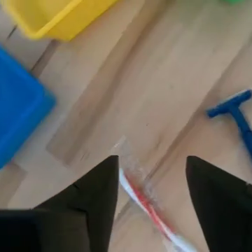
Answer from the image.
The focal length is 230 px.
[request] Operator question: how far should I jog the arm left/right and up/down to center on the red-and-white toothbrush at (142, 199)?
1: 0.2cm left / 7.6cm down
2: 0.2cm left / 7.6cm up
[reply] 1: 0.2cm left / 7.6cm down
[request] How far across, left or right, is the razor at (251, 140) from the jaws?
1: 8.7cm left
2: 8.7cm right
[reply] 2: 8.7cm right
[request] Estimate depth: the razor at (251, 140).
1: 18.6cm
2: 9.3cm
[reply] 1: 18.6cm
[request] How far in front of the tool tip does the red-and-white toothbrush at (142, 199) sit along the tool axis, ignoring sideways offset?
1: 7.4cm
2: 4.3cm
[reply] 1: 7.4cm
